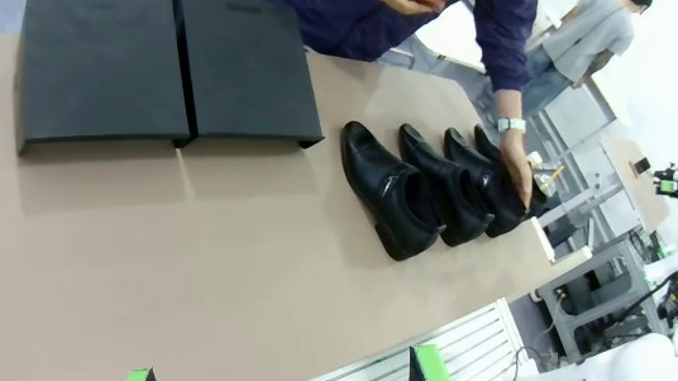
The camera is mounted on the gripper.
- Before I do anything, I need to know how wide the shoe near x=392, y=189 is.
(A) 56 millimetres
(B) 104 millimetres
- B
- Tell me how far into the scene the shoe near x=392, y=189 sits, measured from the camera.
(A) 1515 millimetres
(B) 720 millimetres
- B
